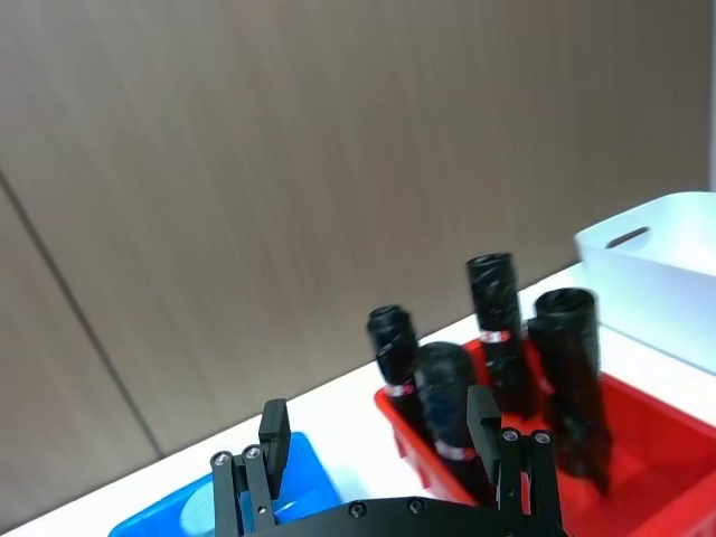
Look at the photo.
**How far is point (662, 118) from where the picture was taken?
A) 71.5 centimeters
B) 35.8 centimeters**
A)

**Find the difference in distance from the camera, point (565, 145) versus point (21, 299).
A) 21.2 centimeters
B) 11.5 centimeters
C) 39.2 centimeters**
A)

**Work out how far point (528, 335) is from point (21, 299).
A) 48.8 centimeters
B) 32.9 centimeters**
A)

**Let me know the depth of point (528, 335).
A) 63.3 centimeters
B) 33.4 centimeters**
B)

**Find the depth of point (105, 81).
A) 139.7 centimeters
B) 43.7 centimeters
C) 78.2 centimeters
D) 249.6 centimeters**
B)

**Checking: how far is point (236, 436) from my camera right now?
A) 54.4 centimeters
B) 26.3 centimeters**
A)

